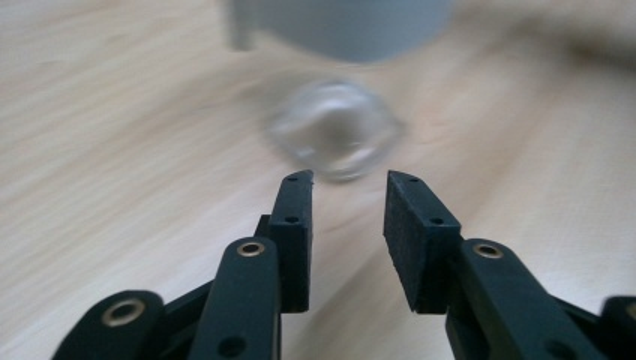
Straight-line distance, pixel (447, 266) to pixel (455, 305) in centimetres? Approximately 0.9 cm.
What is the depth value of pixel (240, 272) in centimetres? Roughly 6.3 cm from the viewpoint.
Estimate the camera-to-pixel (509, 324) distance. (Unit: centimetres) The camera is 5.1 cm from pixel (509, 324).
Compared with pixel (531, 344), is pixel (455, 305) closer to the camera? no
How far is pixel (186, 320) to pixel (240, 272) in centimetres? Roughly 1.4 cm in a straight line.
